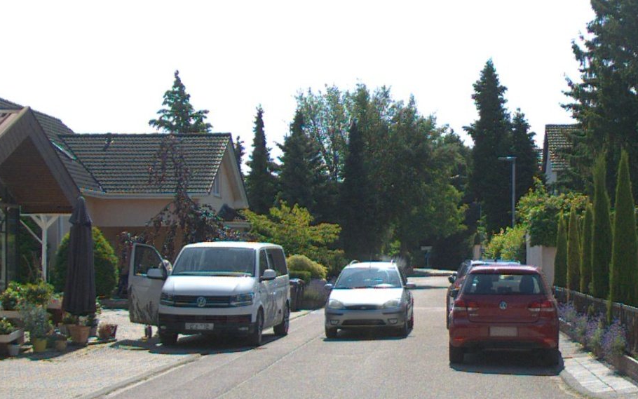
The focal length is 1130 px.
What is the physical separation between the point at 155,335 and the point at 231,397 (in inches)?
424

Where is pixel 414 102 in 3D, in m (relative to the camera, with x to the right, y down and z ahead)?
(5.69, -5.49, 67.38)

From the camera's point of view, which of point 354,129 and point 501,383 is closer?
point 501,383

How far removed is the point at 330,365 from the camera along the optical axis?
17.3 m

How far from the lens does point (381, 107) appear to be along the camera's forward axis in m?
66.1

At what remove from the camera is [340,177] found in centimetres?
6362

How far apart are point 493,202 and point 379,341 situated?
4848 cm

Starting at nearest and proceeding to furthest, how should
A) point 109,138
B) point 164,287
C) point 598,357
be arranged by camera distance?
point 598,357, point 164,287, point 109,138

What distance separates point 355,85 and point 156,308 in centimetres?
4460

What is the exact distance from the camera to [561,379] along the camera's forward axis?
15386mm

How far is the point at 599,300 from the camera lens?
18504 millimetres

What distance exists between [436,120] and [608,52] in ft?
44.5

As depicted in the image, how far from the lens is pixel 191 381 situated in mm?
15860

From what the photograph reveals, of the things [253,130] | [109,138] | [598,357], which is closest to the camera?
[598,357]

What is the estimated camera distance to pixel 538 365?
17.2m

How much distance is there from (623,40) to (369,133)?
56.2ft

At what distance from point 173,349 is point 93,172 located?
26288 millimetres

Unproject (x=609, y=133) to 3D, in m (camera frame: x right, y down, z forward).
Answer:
(13.84, -3.04, 53.13)

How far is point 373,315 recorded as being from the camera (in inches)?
919

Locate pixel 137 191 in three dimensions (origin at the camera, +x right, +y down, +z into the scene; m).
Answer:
(-6.96, -0.27, 45.10)

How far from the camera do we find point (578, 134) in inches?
2491

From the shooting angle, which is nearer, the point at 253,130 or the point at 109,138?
the point at 109,138

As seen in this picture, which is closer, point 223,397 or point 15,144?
point 223,397
